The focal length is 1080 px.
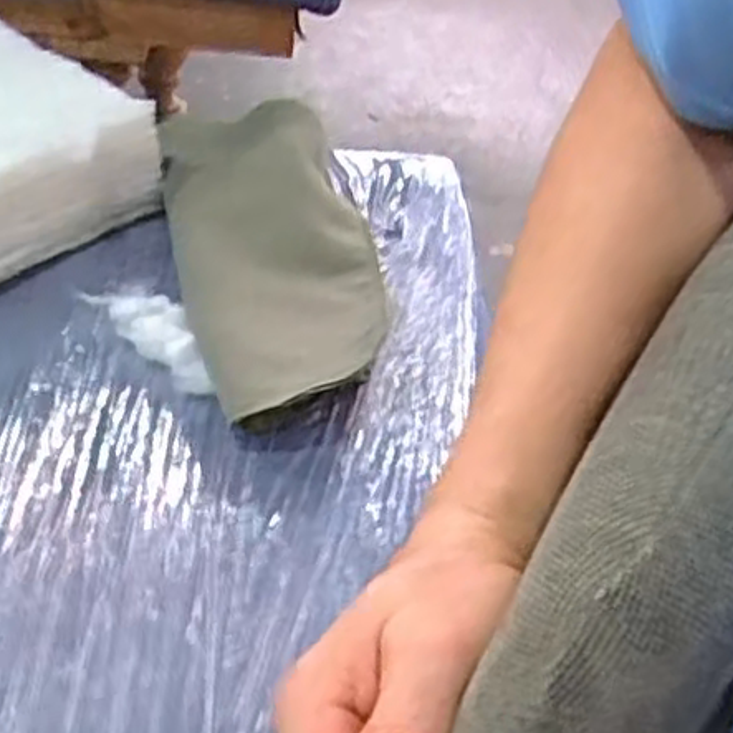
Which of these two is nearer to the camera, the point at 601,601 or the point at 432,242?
the point at 601,601

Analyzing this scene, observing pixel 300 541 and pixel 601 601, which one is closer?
pixel 601 601

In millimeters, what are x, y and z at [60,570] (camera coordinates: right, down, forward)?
(-218, 144, 772)

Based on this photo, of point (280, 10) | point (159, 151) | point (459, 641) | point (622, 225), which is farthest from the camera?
point (280, 10)

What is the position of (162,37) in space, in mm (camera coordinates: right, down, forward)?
(-273, -442, 1427)

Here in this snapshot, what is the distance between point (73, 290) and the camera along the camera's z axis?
1.00 metres

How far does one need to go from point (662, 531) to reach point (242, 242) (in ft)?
2.60

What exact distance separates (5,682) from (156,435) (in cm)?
24.4

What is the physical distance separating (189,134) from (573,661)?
3.022ft

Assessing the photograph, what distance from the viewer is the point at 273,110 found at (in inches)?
46.00

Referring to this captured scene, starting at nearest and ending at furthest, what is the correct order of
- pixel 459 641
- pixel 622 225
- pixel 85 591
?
pixel 459 641
pixel 622 225
pixel 85 591

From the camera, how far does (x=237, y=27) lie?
1347 mm

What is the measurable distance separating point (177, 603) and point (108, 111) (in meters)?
0.53

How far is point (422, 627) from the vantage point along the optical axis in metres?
0.34

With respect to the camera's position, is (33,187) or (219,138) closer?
(33,187)

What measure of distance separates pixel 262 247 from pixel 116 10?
545mm

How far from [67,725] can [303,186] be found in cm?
60.1

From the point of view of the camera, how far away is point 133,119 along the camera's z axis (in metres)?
1.06

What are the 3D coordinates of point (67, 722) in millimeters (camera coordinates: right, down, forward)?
(-188, 223, 687)

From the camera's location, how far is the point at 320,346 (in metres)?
0.93

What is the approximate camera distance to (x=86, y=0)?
1.38 meters

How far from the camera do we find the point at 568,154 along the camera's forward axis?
0.44m

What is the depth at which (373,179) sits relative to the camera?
1199 mm
